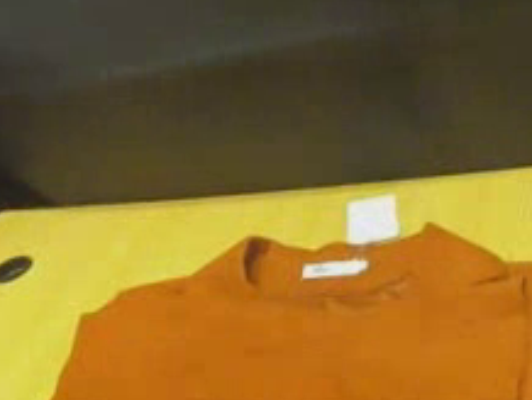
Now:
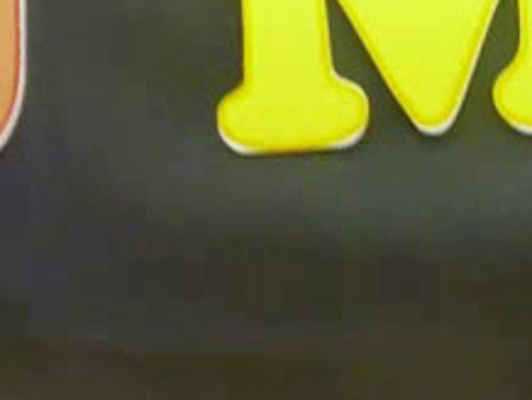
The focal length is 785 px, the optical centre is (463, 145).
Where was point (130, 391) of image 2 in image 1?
[156, 121]
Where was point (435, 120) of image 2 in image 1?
out of view
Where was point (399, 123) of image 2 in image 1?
out of view
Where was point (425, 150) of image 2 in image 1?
out of view
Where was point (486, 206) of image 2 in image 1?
out of view
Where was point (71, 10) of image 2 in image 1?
out of view
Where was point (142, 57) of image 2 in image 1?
out of view
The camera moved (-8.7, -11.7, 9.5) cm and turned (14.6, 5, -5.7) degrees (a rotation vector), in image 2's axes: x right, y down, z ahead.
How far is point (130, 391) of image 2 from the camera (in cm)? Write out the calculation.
Match in image 1: (156, 121)
Lens distortion: too large to triangulate
Depth by eye ≈ 60.3 cm
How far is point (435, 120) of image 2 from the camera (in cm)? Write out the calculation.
Match in image 1: out of view, so can't triangulate
Depth by eye ≈ 53.8 cm
